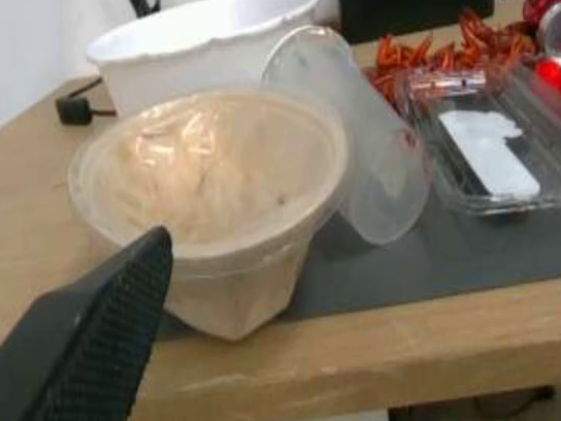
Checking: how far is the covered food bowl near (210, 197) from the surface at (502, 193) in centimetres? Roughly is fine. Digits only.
19
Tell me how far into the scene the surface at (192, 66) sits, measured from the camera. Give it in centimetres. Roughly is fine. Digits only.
40
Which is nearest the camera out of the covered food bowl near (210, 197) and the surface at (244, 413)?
surface at (244, 413)
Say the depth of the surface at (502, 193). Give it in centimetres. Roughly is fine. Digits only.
26
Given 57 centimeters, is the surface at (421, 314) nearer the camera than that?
Yep
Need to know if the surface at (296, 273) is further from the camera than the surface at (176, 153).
Nope
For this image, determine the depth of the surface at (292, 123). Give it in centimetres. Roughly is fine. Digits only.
31
